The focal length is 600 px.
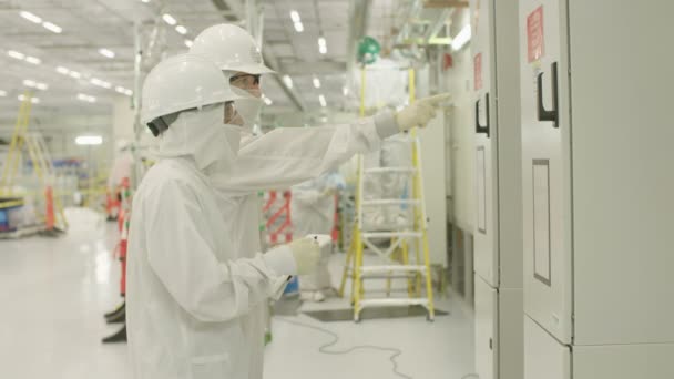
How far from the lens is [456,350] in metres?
4.49

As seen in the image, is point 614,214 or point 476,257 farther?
point 476,257

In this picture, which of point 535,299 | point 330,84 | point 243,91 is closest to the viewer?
point 535,299

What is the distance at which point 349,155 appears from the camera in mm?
2158

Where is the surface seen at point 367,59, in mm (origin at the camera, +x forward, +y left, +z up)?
(5875, -300, 1283)

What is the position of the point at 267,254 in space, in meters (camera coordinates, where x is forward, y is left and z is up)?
(1.69, 0.20, -0.18)

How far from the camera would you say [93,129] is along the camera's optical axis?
82.4 feet

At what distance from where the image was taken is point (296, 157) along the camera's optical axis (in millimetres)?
2215

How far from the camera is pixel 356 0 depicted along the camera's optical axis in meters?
6.43

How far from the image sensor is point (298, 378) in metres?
3.99

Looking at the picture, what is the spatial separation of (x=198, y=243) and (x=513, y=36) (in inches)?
67.5

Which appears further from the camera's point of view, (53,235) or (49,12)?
(53,235)

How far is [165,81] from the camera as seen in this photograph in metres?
1.65

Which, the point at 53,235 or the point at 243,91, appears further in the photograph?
the point at 53,235

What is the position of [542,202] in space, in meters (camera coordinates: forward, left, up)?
(1.84, -0.63, -0.04)

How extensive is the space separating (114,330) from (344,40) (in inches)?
319

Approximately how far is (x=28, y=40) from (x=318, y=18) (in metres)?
6.01

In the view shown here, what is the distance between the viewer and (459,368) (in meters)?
4.09

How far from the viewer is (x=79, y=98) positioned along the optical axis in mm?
20391

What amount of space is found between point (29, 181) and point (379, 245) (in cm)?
926

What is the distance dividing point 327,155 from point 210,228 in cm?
63

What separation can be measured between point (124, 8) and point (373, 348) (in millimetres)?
7465

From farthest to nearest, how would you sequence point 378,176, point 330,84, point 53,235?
point 330,84
point 53,235
point 378,176
